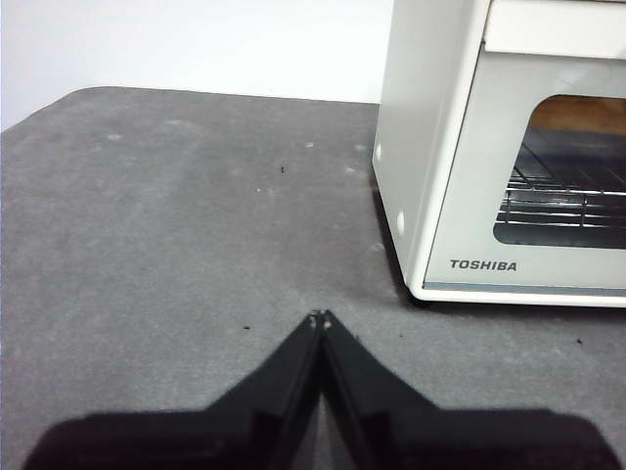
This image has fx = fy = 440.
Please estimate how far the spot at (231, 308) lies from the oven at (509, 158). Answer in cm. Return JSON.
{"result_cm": 19.3}

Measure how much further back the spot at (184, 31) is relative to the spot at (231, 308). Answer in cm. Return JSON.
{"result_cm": 36.4}

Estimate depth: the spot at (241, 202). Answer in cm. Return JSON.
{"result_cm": 42.0}

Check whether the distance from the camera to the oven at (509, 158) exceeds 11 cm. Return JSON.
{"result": true}

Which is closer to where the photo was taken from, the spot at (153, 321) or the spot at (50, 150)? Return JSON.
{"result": "spot at (153, 321)"}

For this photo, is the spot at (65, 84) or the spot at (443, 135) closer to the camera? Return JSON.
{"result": "spot at (443, 135)"}

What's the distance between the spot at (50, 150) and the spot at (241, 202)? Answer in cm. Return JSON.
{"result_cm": 23.9}

